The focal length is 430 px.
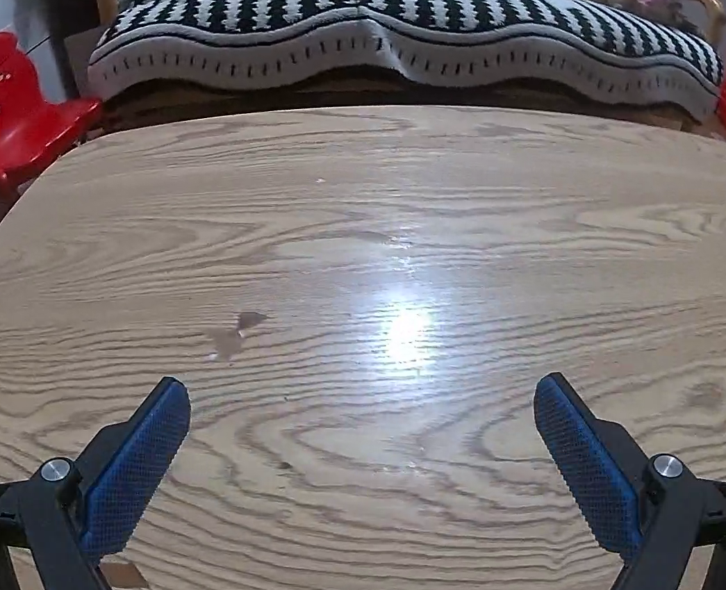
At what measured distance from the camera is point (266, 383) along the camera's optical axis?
23.3 centimetres

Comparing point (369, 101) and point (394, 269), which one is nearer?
point (394, 269)

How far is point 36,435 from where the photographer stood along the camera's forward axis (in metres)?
0.197

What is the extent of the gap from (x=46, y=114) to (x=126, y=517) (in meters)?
1.106

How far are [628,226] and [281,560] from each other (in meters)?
0.360

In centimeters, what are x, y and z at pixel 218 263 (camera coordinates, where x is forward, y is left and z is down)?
(28.9, 10.2, -2.2)

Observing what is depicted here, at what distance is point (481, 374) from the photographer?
238 millimetres

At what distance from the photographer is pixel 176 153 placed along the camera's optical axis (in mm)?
379

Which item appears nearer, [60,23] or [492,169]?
[492,169]

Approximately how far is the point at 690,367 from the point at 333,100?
794 millimetres

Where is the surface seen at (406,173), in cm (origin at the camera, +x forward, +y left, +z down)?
(35.6, -3.8, -10.4)

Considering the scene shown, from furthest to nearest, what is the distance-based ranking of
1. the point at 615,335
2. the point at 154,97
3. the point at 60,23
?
the point at 60,23, the point at 154,97, the point at 615,335

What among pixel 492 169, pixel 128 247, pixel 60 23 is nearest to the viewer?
pixel 128 247

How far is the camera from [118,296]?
268 mm

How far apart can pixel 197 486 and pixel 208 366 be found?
0.240ft

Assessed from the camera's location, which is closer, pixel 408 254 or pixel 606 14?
pixel 408 254

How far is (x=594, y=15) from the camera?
0.739m

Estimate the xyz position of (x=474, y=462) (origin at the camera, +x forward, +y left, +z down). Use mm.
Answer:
(205, -57, 88)

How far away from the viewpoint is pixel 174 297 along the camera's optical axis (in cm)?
27.0

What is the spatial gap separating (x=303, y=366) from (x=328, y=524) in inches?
3.60

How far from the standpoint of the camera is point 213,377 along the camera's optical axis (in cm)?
23.3

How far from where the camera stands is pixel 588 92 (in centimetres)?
80.6

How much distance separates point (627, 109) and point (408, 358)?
0.983m
